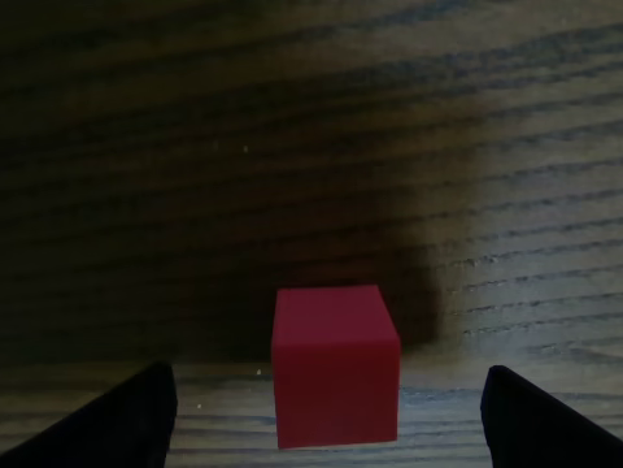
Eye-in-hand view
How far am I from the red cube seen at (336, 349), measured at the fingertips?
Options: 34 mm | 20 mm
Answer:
20 mm
